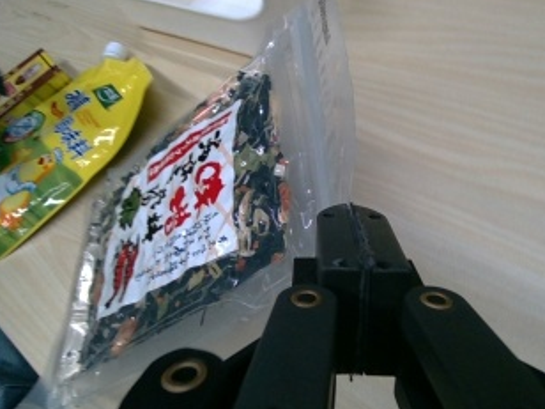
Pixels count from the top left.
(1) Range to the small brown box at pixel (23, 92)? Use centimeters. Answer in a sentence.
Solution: Its depth is about 40.7 cm.
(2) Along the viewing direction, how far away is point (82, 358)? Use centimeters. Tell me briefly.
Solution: About 25.9 cm from the camera.
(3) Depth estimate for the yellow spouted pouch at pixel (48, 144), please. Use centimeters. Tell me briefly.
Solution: 35.3 cm from the camera.
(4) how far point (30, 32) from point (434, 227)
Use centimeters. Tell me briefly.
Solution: Approximately 55.6 cm.
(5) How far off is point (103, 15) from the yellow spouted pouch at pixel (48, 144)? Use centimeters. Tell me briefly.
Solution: Around 21.8 cm.
